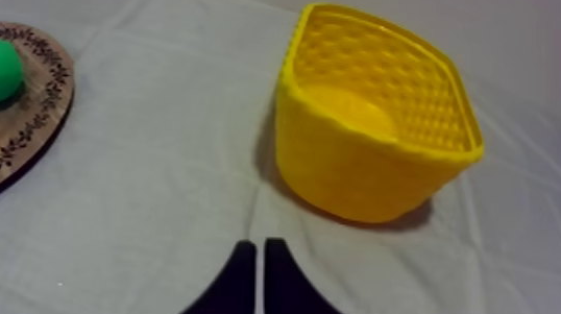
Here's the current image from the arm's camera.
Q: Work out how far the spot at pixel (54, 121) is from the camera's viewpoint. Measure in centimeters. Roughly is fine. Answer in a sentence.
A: The camera sees the spot at pixel (54, 121) at a depth of 32cm.
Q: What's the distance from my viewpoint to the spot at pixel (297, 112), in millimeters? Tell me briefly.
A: The spot at pixel (297, 112) sits 285mm from the camera.
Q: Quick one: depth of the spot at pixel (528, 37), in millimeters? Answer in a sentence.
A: The camera sees the spot at pixel (528, 37) at a depth of 584mm.
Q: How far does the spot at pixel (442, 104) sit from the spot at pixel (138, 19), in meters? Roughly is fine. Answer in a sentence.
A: The real-world distance between the spot at pixel (138, 19) and the spot at pixel (442, 104) is approximately 0.39m.
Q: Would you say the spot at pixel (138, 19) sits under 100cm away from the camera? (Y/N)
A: Y
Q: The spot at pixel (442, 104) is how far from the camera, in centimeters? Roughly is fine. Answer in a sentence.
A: The range from the camera to the spot at pixel (442, 104) is 40cm.
